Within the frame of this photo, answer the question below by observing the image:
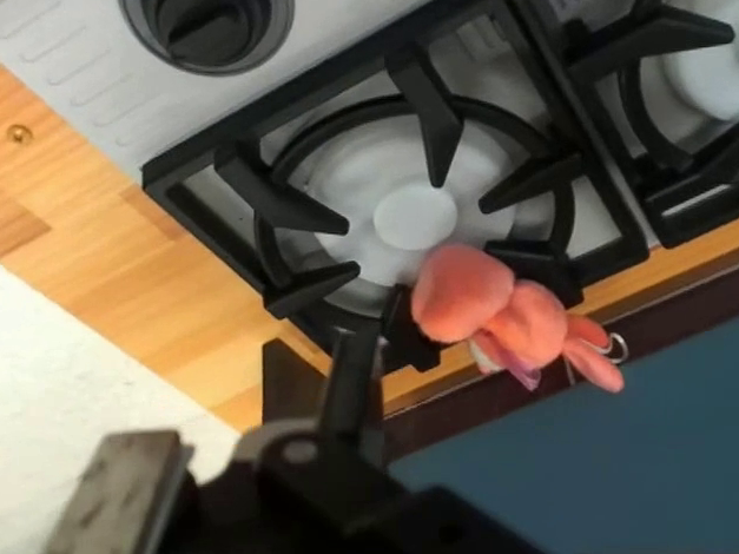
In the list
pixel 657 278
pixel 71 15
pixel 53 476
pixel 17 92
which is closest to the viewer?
pixel 71 15

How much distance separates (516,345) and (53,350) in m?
1.078

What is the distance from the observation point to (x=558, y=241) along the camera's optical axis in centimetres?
31.5

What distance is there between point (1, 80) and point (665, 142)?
218 mm

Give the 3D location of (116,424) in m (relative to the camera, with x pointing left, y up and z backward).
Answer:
(0.389, -0.230, -1.409)

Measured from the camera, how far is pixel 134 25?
260 millimetres

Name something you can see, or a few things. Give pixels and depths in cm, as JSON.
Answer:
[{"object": "pink-orange plush toy", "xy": [502, 314], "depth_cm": 30.3}]

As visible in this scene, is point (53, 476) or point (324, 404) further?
point (53, 476)

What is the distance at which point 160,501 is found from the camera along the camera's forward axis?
4.13 inches

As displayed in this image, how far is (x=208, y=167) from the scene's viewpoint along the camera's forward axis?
0.970 ft

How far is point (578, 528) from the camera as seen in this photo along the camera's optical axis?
1.050ft

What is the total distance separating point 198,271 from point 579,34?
0.181 m

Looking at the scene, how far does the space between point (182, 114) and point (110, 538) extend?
20.6cm

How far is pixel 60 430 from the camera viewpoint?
4.590ft

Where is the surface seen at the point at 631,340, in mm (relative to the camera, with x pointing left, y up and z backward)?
(-112, -27, -360)

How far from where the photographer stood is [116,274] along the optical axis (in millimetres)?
361

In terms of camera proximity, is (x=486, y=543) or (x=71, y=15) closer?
(x=486, y=543)

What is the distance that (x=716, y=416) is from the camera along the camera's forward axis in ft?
1.026
